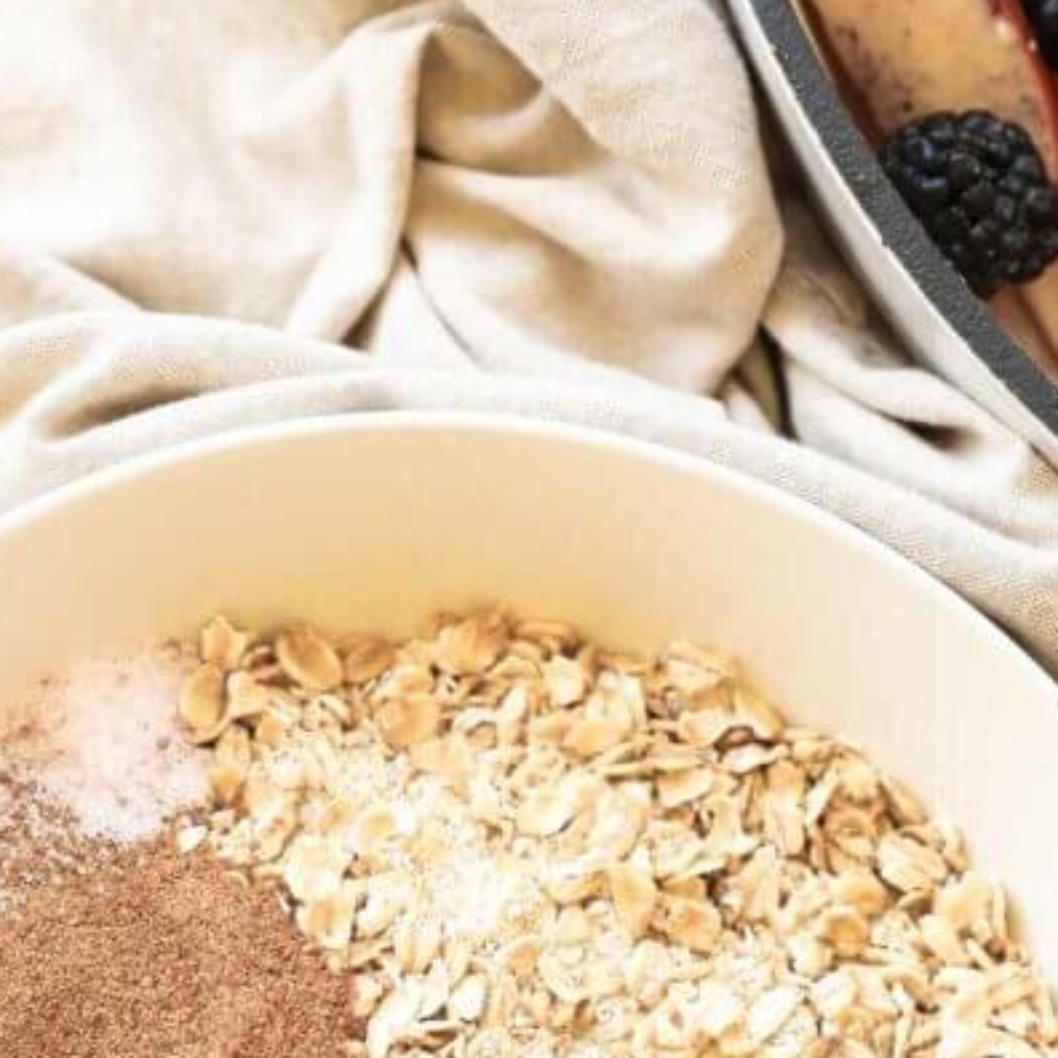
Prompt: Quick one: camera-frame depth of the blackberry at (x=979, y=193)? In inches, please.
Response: It's about 19.7 inches away.

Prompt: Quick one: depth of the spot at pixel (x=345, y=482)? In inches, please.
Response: It's about 19.5 inches away.

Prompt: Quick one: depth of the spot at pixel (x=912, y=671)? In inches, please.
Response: It's about 19.5 inches away.

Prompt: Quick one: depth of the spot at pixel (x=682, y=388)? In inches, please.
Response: It's about 20.4 inches away.

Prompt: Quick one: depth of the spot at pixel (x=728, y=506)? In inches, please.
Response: It's about 19.3 inches away.

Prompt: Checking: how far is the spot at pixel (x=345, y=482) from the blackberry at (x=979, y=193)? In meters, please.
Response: The distance is about 0.092 meters.

